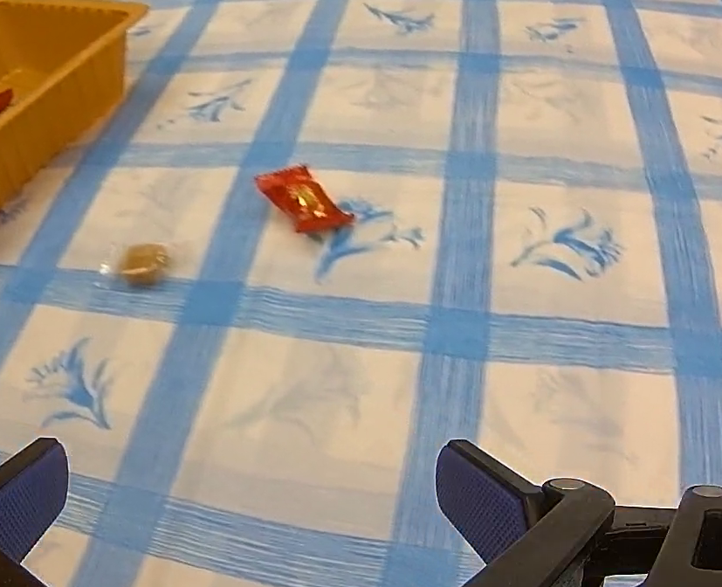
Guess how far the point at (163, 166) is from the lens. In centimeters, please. 38.4 centimeters
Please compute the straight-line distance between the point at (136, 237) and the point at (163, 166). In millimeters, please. 60 millimeters
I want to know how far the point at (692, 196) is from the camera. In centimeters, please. 33.1 centimeters
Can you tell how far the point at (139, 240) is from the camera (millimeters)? 346 millimeters
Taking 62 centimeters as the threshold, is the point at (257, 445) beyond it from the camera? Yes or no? No
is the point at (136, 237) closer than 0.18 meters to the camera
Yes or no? No
